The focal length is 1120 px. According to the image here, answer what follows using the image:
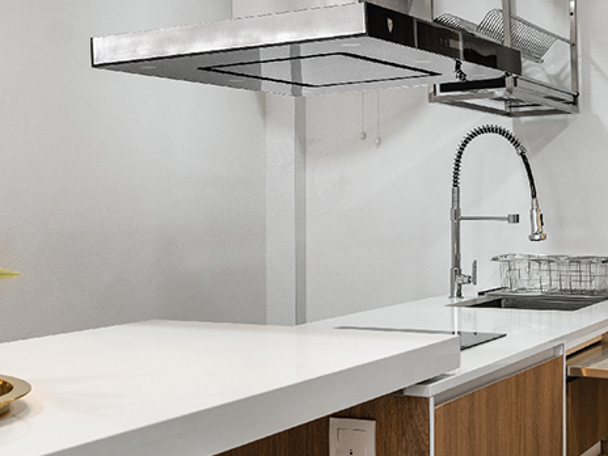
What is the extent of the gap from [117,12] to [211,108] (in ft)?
2.16

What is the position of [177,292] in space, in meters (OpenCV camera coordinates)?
(-0.49, 0.25, 4.30)

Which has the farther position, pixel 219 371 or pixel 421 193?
pixel 421 193

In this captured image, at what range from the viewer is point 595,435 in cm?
317

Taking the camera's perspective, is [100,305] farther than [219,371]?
Yes

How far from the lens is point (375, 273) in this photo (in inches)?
185

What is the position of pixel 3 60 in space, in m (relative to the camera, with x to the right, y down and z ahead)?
(-0.94, -0.52, 3.46)

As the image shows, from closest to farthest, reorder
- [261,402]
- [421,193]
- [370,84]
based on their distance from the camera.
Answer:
[261,402] → [370,84] → [421,193]

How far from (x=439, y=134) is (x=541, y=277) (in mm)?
766

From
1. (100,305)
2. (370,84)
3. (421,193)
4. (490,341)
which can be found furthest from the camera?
(421,193)

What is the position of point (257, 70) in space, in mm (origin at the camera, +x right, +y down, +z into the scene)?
(-125, -412, 2929)

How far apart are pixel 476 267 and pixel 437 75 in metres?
1.55

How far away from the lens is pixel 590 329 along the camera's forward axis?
3.01 meters

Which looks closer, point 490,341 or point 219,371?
point 219,371

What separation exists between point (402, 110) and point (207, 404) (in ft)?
11.0

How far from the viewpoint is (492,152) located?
443cm

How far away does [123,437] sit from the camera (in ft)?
3.95

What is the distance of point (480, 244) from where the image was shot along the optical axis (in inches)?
178

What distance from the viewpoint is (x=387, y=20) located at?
242 centimetres

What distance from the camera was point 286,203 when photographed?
4831 mm

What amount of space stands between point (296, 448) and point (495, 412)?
45 cm

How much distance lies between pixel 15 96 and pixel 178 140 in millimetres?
928

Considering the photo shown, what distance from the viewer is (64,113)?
3708 millimetres
